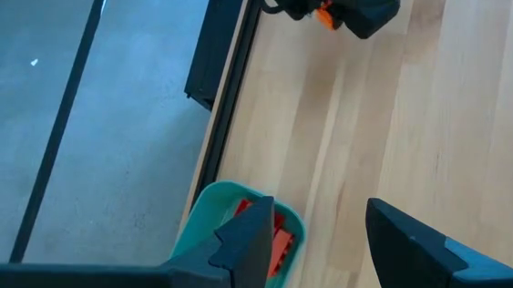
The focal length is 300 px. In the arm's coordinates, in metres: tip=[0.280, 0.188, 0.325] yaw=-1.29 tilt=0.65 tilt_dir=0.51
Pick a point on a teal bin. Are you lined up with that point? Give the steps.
Teal bin: pixel (221, 196)
Spot straight below the gripper: (342, 236)
Gap right in the image ≈ -0.159 m
Gap up in the image ≈ 0.053 m
Image right, in the arm's axes = (cos(yaw), sin(yaw)) = (cos(-1.29), sin(-1.29)) = (0.277, -0.961)
Image up, in the arm's axes = (-sin(yaw), cos(yaw)) = (0.961, 0.277)
Move = gap right · image right + gap up · image up = -0.159 · (0.277, -0.961) + 0.053 · (0.961, 0.277) = (0.007, 0.167) m
Goal = tip + move = (0.280, 0.188) + (0.007, 0.167) = (0.287, 0.355) m
Length of the move = √(0.007² + 0.167²) = 0.167 m
Lined up (within 0.02 m)? 0.167 ≥ 0.02, so no
